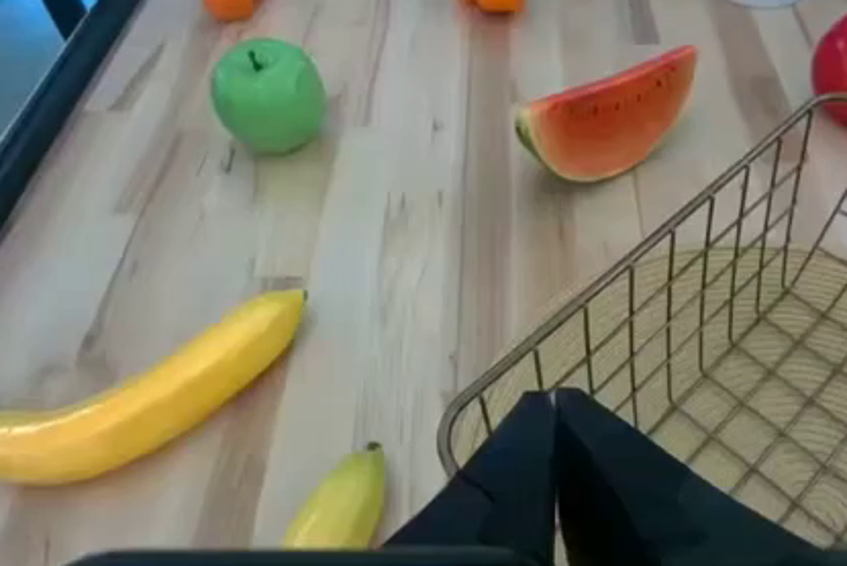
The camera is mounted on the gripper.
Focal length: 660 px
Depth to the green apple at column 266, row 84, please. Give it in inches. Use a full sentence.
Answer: From where the picture was taken, the green apple at column 266, row 84 is about 17.8 in away.
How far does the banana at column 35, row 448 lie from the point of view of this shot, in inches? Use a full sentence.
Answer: The banana at column 35, row 448 is at a depth of 13.0 in.
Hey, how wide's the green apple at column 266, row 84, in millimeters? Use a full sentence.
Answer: A gripper closing on the green apple at column 266, row 84 needs an opening of about 76 mm.
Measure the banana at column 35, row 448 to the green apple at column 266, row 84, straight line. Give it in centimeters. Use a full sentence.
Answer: The Euclidean distance from the banana at column 35, row 448 to the green apple at column 266, row 84 measures 26.5 cm.
